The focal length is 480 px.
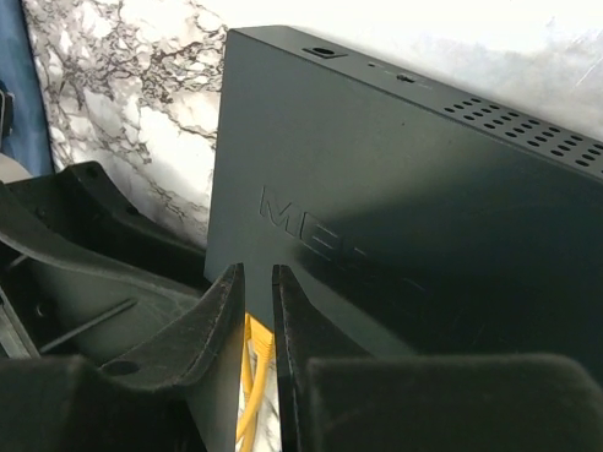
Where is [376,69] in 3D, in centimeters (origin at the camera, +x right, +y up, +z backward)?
(2.0, 4.2, -12.9)

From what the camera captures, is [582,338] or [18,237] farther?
[18,237]

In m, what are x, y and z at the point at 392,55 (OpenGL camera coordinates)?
(0.026, 0.049, -0.139)

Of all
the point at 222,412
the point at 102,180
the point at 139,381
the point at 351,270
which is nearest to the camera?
the point at 139,381

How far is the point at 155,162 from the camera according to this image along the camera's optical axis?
24.2 centimetres

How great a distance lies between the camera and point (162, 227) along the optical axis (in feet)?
0.792

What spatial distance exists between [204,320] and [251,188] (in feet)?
0.213

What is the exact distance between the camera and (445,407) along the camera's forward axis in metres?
0.032

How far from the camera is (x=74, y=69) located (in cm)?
26.9

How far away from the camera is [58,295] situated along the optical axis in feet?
0.681

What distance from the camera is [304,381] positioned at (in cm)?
3.9

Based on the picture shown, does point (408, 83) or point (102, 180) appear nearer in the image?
point (408, 83)

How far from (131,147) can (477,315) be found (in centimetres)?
20.1

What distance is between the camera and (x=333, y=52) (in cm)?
13.6

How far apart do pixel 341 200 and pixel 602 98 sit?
0.214ft

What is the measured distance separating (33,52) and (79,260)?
181 mm

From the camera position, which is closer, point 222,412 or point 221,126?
point 222,412

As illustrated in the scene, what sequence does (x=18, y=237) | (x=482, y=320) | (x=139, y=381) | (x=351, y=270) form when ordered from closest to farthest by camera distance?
(x=139, y=381), (x=482, y=320), (x=351, y=270), (x=18, y=237)

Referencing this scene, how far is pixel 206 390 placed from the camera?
0.074 meters

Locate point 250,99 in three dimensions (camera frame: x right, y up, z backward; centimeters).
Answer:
(-1.5, 3.8, -14.2)

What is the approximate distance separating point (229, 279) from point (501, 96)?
0.084 m

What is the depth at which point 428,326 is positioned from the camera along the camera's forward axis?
0.128 meters
